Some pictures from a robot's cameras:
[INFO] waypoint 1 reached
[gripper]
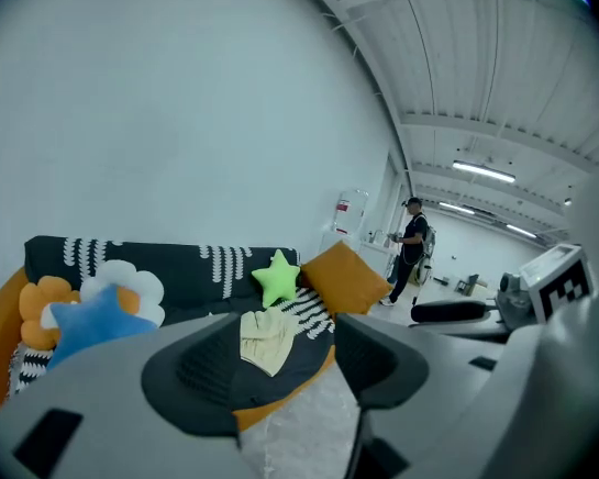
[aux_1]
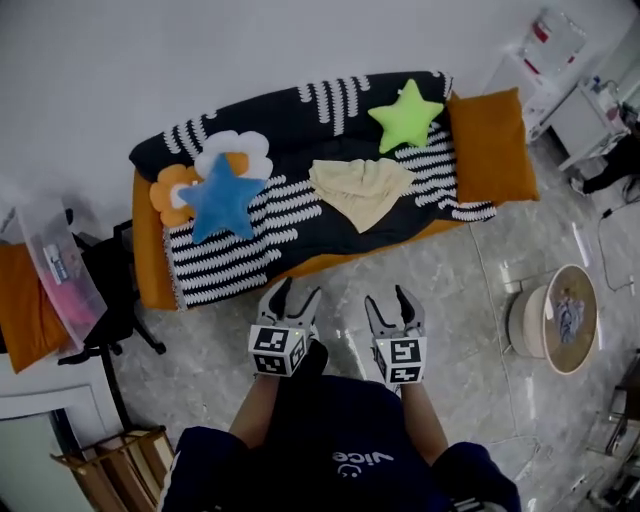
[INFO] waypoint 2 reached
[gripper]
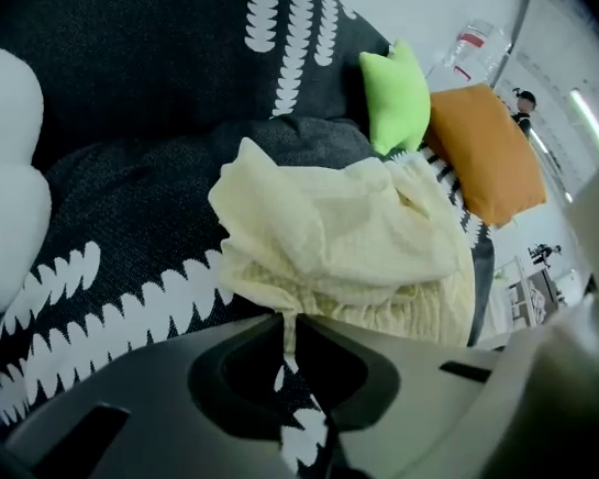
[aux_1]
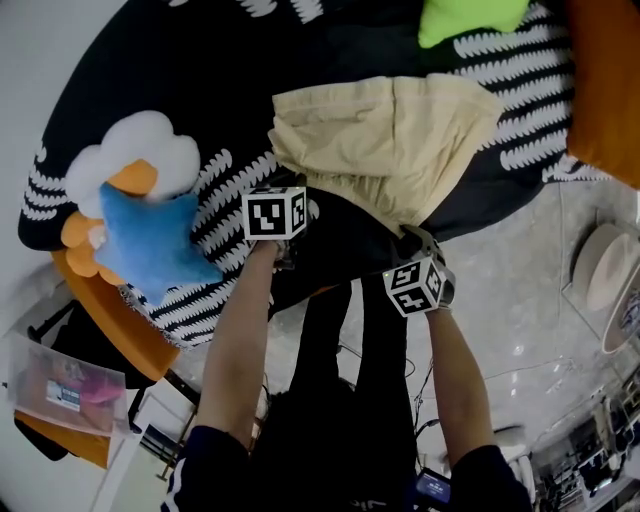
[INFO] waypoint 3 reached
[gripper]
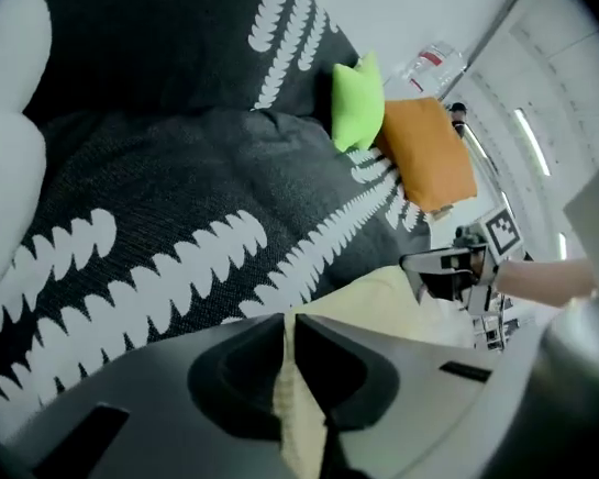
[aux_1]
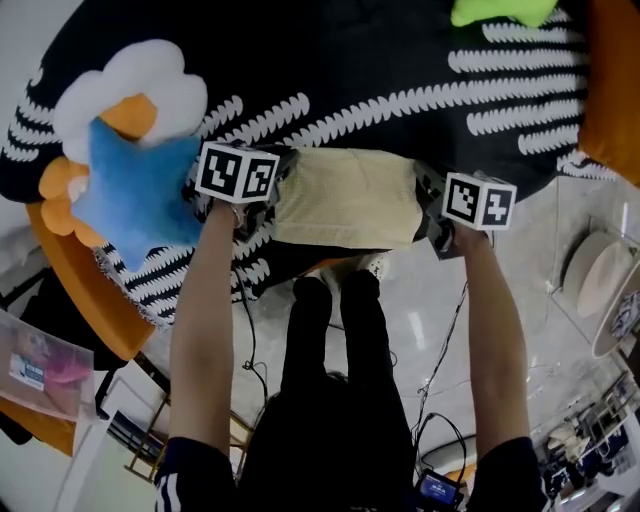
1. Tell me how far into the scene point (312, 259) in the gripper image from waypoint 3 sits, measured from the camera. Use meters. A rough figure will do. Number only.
0.19
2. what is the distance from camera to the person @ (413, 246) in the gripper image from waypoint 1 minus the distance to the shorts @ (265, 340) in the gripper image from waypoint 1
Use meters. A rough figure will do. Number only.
1.71
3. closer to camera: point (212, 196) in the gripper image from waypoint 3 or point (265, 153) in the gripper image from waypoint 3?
point (212, 196) in the gripper image from waypoint 3
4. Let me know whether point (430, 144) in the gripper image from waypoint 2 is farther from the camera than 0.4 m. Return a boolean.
true
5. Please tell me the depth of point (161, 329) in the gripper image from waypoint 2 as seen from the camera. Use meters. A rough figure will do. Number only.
0.08
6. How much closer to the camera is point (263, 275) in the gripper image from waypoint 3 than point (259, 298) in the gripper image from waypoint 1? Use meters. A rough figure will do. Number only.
0.79
